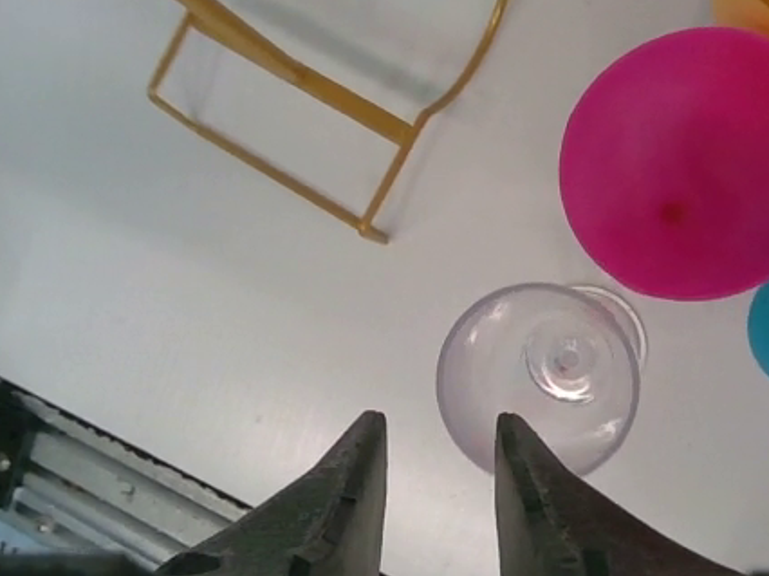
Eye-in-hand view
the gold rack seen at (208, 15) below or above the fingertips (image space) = Above.
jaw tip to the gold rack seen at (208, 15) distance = 235 mm.
